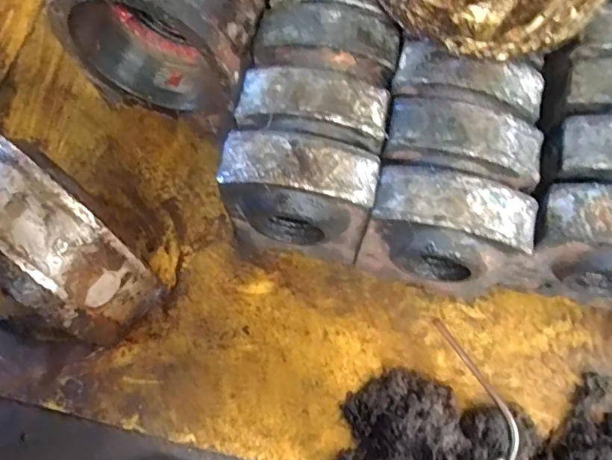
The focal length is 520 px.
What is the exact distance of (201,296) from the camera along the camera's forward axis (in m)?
0.659

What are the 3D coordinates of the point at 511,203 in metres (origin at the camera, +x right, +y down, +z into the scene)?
(0.200, -0.026, 0.505)

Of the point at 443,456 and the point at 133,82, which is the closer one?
the point at 443,456

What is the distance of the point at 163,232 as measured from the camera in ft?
2.262

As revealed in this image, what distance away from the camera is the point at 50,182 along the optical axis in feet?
1.473

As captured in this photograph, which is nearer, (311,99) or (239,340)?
(311,99)

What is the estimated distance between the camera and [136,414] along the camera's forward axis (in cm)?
60.6

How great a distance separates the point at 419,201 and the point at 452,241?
0.163ft

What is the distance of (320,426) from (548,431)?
26.3 centimetres

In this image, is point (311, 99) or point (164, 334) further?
point (164, 334)

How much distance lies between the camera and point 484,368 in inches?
24.67

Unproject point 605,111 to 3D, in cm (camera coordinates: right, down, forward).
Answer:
(31.3, -12.4, 54.3)

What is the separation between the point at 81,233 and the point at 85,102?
37.5cm

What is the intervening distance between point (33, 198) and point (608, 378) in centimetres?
65.0

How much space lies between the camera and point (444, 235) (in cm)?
49.7

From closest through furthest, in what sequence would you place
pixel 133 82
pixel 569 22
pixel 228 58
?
1. pixel 569 22
2. pixel 228 58
3. pixel 133 82

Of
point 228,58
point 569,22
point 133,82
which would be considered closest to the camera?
point 569,22

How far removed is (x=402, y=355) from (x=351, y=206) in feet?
0.701

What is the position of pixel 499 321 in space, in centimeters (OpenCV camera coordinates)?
(23.9, 11.3, 64.2)

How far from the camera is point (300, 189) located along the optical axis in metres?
0.508

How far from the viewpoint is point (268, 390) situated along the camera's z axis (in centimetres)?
61.3

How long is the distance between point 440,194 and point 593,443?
33.3cm

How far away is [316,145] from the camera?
52.3 cm
